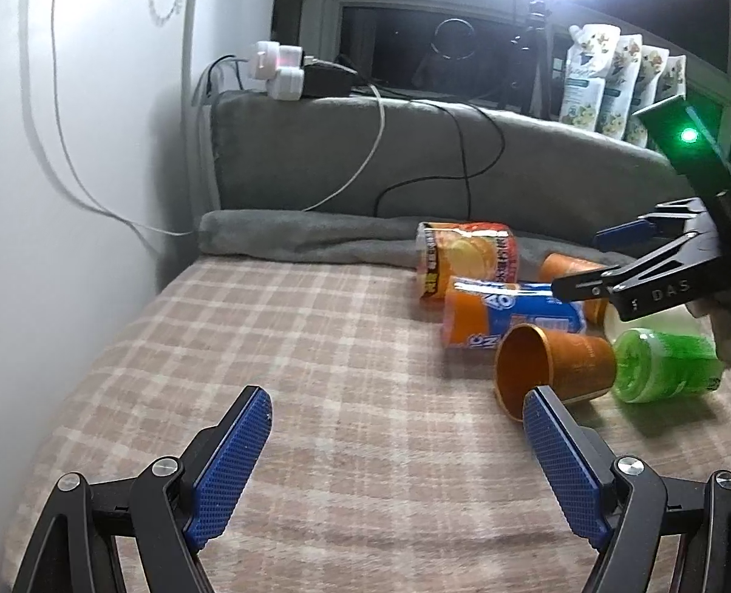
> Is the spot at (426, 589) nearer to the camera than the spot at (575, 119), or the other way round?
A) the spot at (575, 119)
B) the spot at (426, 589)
B)
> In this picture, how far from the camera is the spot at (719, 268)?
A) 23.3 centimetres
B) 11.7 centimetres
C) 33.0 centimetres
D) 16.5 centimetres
B)
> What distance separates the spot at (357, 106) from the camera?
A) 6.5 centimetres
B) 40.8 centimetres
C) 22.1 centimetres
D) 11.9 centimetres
B)
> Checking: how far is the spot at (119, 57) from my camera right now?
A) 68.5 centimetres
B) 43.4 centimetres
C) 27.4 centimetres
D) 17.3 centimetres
C)
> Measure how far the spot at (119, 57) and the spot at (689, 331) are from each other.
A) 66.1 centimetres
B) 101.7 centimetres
A)
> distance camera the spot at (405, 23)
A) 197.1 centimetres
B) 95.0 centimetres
B)
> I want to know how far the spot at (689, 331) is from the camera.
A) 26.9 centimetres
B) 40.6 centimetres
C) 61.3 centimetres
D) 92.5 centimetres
A)
